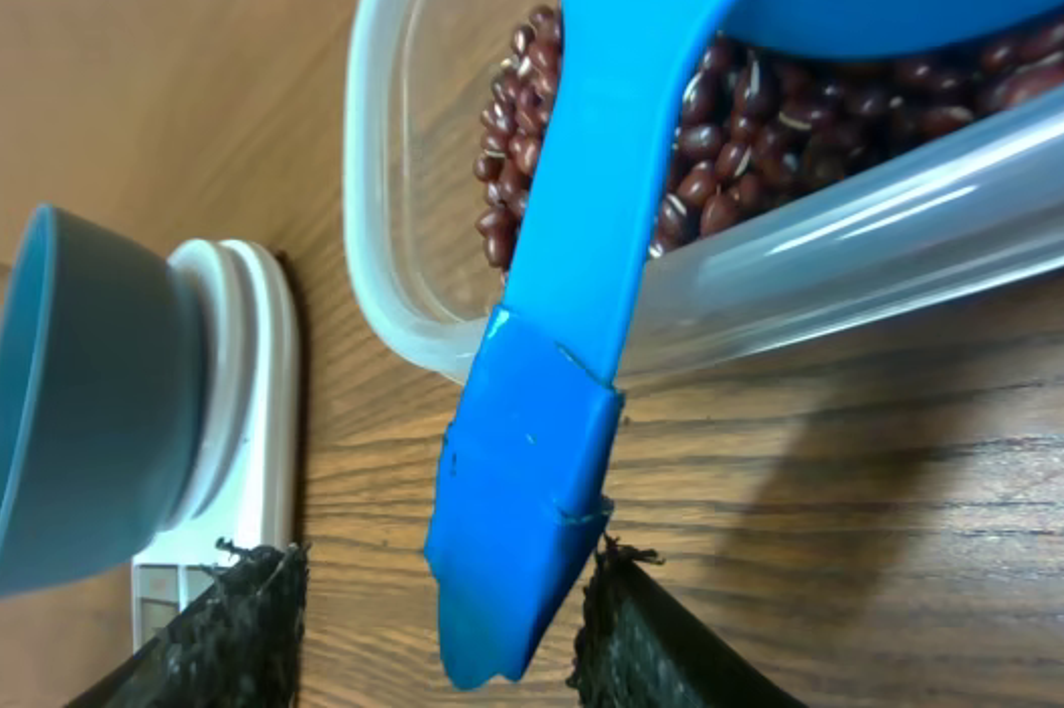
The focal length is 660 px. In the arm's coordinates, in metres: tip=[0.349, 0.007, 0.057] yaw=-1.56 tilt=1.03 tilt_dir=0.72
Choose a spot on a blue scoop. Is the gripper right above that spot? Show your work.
Blue scoop: at (521, 507)
Where the gripper would land: (692, 567)
Gap right in the picture ≈ 0.024 m (as if seen from straight overhead; perspective puts the point's pixel left of the landing spot)
Gap up in the picture ≈ 0.010 m
Picture right, in the arm's axes = (cos(yaw), sin(yaw)) = (cos(-1.56), sin(-1.56)) = (0.011, -1.000)
Picture up, in the arm's axes = (-sin(yaw), cos(yaw)) = (1.000, 0.011)
Move = gap right * picture right + gap up * picture up = 0.024 * (0.011, -1.000) + 0.010 * (1.000, 0.011) = (0.010, -0.024) m
Target = tip + move = (0.349, 0.007) + (0.010, -0.024) = (0.359, -0.017) m
Distance to move = sqrt(0.010^2 + (-0.024)^2) = 0.026 m
Lined up (within 0.02 m)? 0.026 >= 0.02, so no
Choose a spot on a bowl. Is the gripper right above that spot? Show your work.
Bowl: at (89, 412)
Where the gripper would land: (692, 567)
Gap right in the picture ≈ -0.173 m
Gap up in the picture ≈ 0.045 m
Picture right, in the arm's axes = (cos(yaw), sin(yaw)) = (cos(-1.56), sin(-1.56)) = (0.011, -1.000)
Picture up, in the arm's axes = (-sin(yaw), cos(yaw)) = (1.000, 0.011)
Move = gap right * picture right + gap up * picture up = -0.173 * (0.011, -1.000) + 0.045 * (1.000, 0.011) = (0.043, 0.173) m
Target = tip + move = (0.349, 0.007) + (0.043, 0.173) = (0.392, 0.180) m
Distance to move = sqrt(0.043^2 + 0.173^2) = 0.178 m
Lined up (within 0.02 m)? 0.178 >= 0.02, so no
